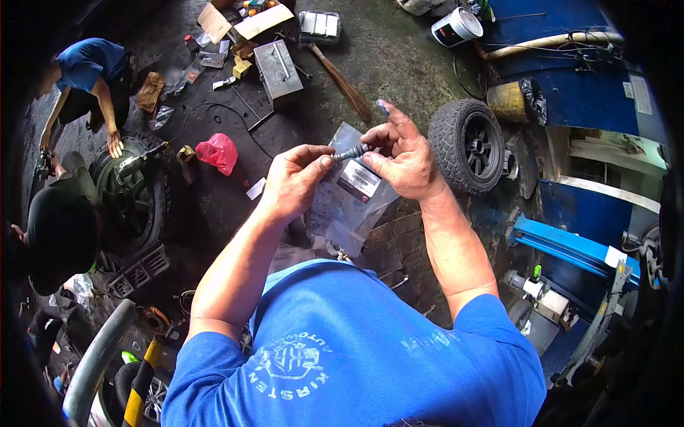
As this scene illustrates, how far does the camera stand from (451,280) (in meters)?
0.329

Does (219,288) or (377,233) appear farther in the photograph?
(377,233)

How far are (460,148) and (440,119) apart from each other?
0.253 metres

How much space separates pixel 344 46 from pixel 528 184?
98.11 inches

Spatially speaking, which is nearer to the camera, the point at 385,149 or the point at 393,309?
the point at 393,309

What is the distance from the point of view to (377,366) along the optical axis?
18.1 centimetres

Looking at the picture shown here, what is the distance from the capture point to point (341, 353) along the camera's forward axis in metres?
0.201

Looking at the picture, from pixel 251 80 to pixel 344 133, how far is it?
1099mm

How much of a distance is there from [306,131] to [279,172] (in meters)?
1.050

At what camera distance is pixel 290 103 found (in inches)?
43.13

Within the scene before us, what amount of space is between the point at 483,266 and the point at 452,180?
1.273 metres

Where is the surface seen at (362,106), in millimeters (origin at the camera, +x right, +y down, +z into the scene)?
(127, -738, 1247)

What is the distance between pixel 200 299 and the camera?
0.860 ft

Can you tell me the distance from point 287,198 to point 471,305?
0.312 m

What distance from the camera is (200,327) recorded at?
8.85 inches

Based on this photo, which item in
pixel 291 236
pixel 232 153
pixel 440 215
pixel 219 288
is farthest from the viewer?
pixel 291 236

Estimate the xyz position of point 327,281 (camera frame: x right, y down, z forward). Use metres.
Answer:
(-0.024, 0.093, 0.339)

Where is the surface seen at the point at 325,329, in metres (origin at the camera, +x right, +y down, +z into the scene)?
(-0.020, 0.128, 0.245)

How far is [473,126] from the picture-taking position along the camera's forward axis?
132.1 cm

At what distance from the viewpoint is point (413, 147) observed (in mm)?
252

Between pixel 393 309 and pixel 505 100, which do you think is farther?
pixel 505 100

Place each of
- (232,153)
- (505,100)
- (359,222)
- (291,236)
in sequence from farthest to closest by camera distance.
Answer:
(505,100) → (291,236) → (232,153) → (359,222)

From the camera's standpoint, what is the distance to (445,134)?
125.1cm
